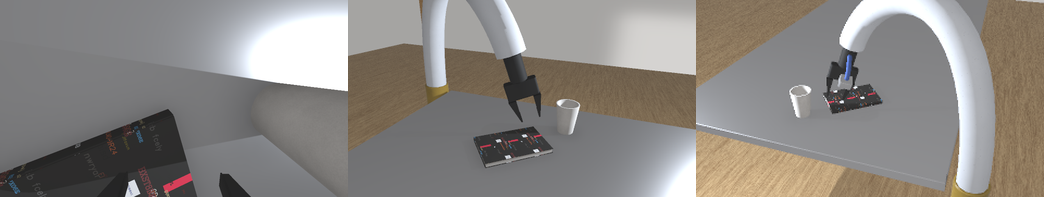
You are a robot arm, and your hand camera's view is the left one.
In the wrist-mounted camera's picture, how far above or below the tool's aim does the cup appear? 19 mm up
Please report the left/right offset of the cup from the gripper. 77 mm right
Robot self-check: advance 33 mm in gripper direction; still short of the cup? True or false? false
